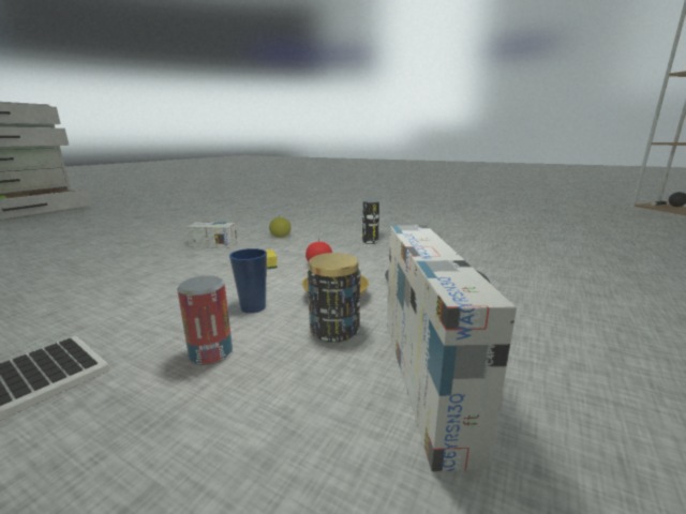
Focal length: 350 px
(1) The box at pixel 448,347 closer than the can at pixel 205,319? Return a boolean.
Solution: True
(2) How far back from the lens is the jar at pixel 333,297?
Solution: The jar at pixel 333,297 lies at roughly 558 millimeters from the camera.
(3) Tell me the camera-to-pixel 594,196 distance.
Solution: Pixel 594,196 is at a depth of 1992 millimeters.
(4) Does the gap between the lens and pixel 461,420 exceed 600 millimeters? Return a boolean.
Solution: False
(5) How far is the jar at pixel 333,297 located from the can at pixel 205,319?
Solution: A string stretched from the jar at pixel 333,297 to the can at pixel 205,319 would measure 192 millimeters.
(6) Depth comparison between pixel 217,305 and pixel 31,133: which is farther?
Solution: For pixel 217,305 versus pixel 31,133, the deeper object is pixel 31,133.
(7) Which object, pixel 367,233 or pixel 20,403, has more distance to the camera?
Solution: Of pixel 367,233 and pixel 20,403, the one farther from the camera is pixel 367,233.
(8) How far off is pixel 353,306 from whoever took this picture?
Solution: The depth of pixel 353,306 is 578 millimeters.
